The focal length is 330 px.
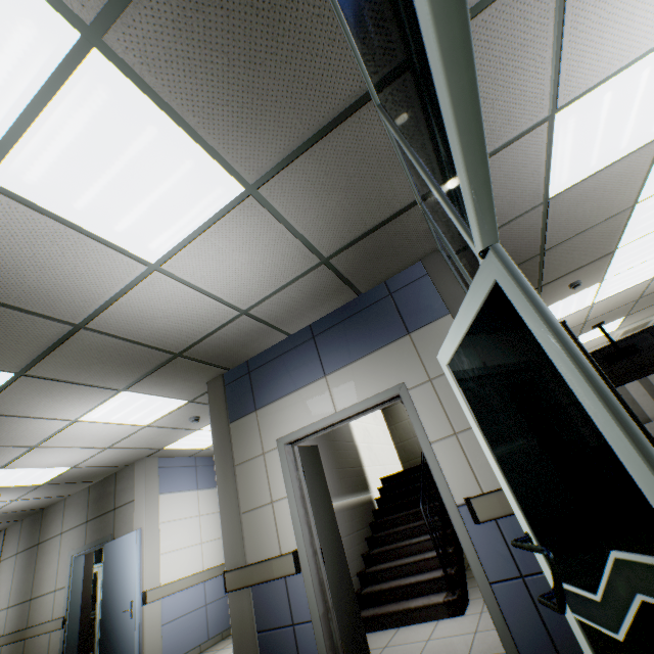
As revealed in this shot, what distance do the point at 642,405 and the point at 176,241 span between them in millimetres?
14143

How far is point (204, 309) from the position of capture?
313 cm

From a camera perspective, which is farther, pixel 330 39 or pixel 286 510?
pixel 286 510

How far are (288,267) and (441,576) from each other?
424 centimetres

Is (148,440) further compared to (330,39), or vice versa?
(148,440)

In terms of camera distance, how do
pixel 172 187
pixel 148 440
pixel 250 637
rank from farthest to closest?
pixel 148 440, pixel 250 637, pixel 172 187

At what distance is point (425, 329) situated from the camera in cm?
317

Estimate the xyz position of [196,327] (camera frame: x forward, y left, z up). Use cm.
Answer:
(334, 133, -1)

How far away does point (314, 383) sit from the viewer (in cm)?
360

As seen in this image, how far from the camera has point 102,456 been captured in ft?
18.8

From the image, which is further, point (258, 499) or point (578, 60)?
point (258, 499)

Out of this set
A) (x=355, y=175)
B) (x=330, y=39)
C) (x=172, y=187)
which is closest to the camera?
(x=330, y=39)

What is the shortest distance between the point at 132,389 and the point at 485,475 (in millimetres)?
3962

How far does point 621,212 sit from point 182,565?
28.4 ft

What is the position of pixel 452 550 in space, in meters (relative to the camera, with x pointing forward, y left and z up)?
(4.38, -1.67, -2.99)

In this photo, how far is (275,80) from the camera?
1.72 metres

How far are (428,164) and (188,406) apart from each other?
470 centimetres

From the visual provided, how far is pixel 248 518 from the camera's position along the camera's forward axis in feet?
11.4

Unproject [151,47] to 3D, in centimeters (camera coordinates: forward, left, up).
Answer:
(148, 80, 127)

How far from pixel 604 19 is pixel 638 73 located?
64cm

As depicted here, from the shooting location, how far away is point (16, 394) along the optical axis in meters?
3.47

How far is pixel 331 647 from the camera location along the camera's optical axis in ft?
9.01

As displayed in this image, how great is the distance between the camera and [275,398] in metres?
3.81
